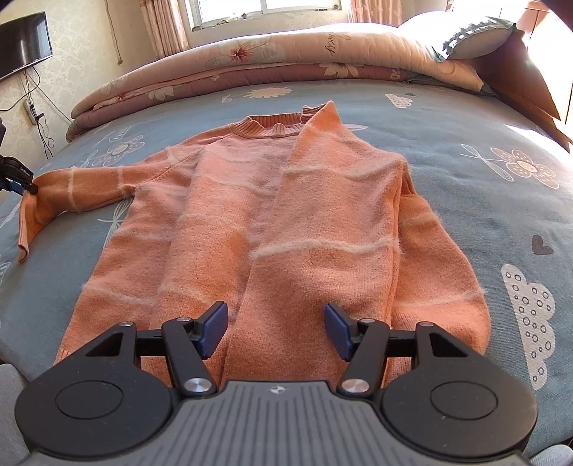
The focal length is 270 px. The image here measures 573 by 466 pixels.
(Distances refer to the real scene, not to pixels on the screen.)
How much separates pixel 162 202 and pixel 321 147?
0.226 m

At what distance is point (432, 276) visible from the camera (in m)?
0.196

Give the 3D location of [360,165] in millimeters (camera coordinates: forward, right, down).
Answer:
(305, 100, -99)

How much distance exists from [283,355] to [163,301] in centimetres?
9.6

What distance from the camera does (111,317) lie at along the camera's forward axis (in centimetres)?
22.6

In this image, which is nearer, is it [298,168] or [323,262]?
[323,262]

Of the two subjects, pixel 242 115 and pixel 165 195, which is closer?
pixel 165 195

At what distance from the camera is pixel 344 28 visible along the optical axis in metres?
0.753

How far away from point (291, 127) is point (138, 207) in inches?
12.34

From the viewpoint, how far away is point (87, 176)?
391 millimetres

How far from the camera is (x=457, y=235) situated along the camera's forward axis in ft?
0.793

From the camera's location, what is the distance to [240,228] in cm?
26.3

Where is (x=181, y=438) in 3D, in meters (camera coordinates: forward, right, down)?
(0.039, -0.019, 0.037)

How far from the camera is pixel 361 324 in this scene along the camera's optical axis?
0.309 feet

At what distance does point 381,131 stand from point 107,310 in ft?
1.655

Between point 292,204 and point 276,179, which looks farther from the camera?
point 276,179

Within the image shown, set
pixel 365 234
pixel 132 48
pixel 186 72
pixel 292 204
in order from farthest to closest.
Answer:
pixel 132 48
pixel 186 72
pixel 292 204
pixel 365 234

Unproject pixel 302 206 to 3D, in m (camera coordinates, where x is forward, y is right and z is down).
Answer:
(0.255, 0.024, -0.039)

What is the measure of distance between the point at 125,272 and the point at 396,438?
0.298 m

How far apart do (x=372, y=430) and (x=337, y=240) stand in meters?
0.178

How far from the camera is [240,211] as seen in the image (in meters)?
0.284

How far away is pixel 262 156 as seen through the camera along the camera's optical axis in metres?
0.400

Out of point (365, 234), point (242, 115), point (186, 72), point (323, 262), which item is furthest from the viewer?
point (186, 72)
